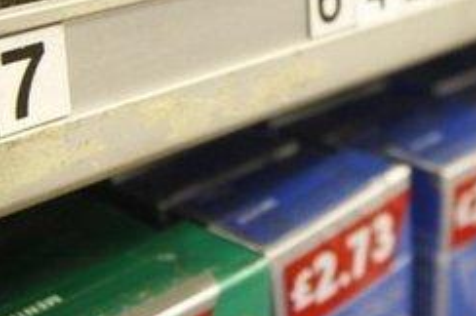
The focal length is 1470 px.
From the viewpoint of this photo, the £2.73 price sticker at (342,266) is 30 centimeters away.
